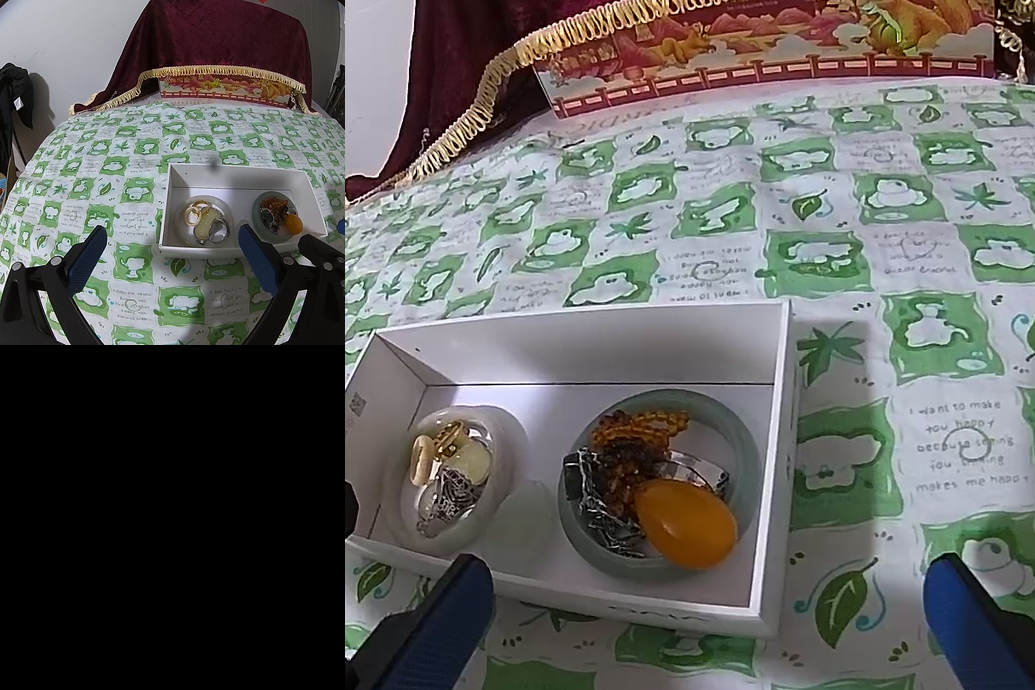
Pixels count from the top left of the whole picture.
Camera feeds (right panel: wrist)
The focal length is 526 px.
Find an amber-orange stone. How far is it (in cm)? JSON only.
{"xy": [685, 522], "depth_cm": 15.1}
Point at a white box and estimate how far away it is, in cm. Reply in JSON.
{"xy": [574, 354], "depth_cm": 19.6}
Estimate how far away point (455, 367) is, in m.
0.22
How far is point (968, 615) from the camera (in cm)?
8.2
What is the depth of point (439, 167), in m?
0.44
